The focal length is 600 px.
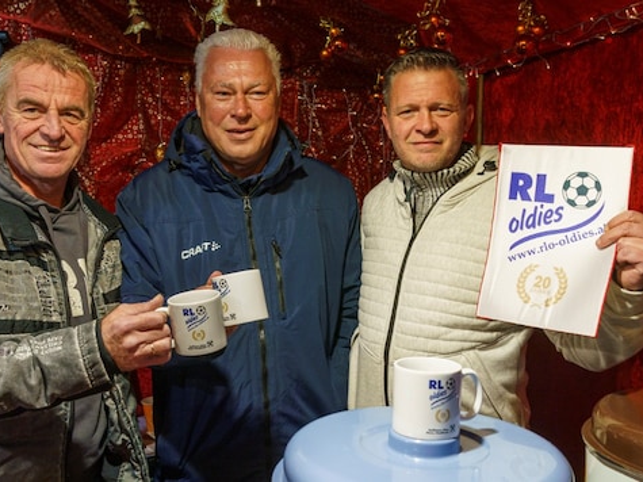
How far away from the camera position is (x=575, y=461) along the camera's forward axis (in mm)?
2507

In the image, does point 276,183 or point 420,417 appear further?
point 276,183

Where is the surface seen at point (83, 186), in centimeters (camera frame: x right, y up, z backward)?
(-131, 30, -324)

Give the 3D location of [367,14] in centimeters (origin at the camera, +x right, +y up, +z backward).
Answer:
(25, 125, -333)

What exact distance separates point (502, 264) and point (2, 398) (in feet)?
3.51

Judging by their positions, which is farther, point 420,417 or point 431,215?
point 431,215

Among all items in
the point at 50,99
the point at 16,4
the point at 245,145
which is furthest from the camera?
the point at 16,4

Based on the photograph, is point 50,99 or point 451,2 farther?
point 451,2

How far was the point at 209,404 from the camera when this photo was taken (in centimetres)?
173

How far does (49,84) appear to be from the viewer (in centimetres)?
152

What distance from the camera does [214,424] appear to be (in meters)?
1.73

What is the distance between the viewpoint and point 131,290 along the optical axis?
171 centimetres

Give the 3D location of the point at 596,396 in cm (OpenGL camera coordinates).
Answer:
(108, -61, -242)

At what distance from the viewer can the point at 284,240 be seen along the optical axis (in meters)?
1.84

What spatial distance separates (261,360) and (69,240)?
0.64 metres

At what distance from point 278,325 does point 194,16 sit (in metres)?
2.10

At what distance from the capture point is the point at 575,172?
1.23 metres

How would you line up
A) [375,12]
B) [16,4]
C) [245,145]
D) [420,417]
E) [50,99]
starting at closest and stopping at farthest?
[420,417]
[50,99]
[245,145]
[16,4]
[375,12]

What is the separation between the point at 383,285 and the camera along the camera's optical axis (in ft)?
5.74

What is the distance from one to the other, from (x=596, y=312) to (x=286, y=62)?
2.68 meters

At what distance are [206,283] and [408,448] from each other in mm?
912

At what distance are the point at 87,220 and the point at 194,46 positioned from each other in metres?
1.90

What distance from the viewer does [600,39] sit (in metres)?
2.29
